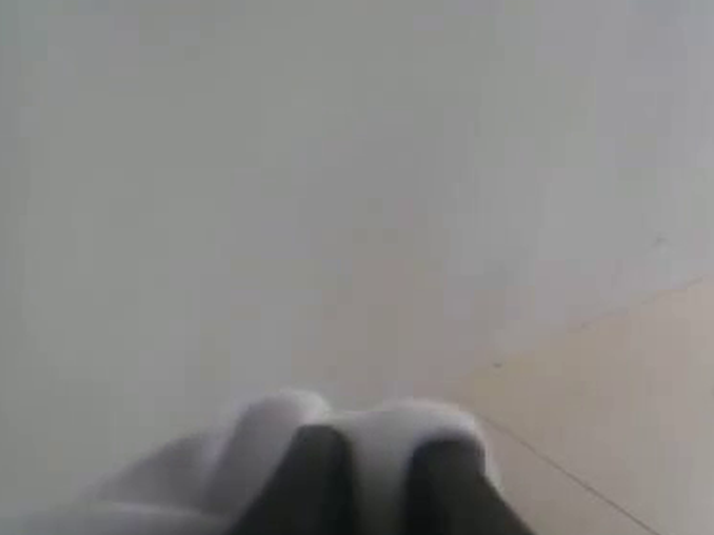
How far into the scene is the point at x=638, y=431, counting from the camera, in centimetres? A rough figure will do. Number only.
122
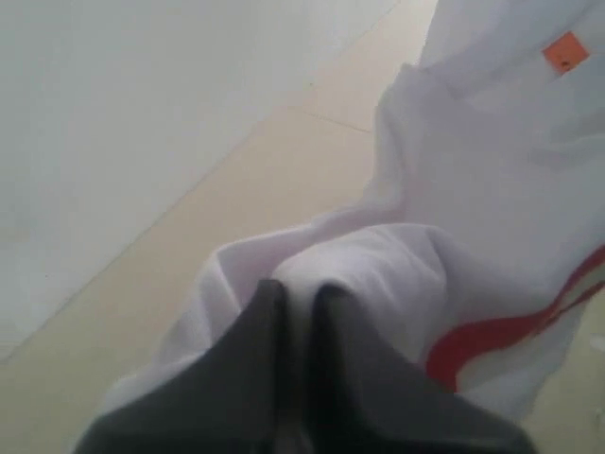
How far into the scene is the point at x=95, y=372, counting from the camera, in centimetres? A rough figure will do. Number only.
57
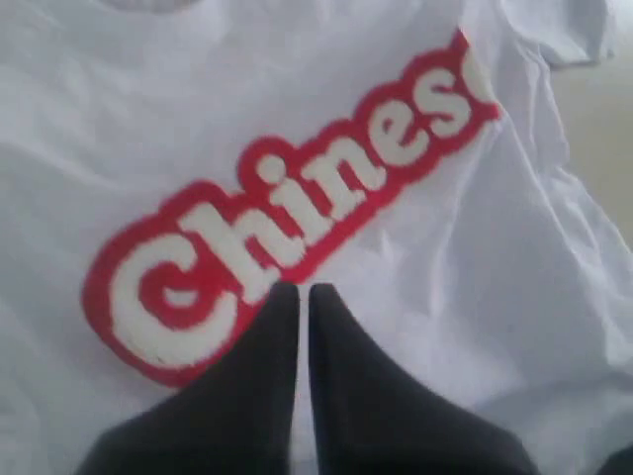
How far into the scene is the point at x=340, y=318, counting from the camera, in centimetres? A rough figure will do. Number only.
10
